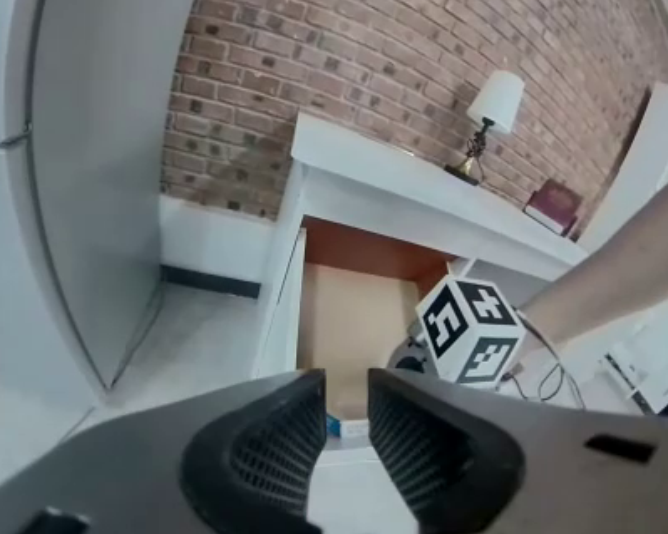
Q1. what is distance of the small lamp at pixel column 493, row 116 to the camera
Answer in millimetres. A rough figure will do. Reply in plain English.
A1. It's 596 mm away.

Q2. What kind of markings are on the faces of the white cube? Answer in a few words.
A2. Black-and-white square marker patterns

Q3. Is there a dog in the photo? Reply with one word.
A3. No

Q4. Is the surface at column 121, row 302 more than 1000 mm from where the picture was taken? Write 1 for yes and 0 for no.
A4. 0

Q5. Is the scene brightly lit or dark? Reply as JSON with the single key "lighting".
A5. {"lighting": "brightly lit"}

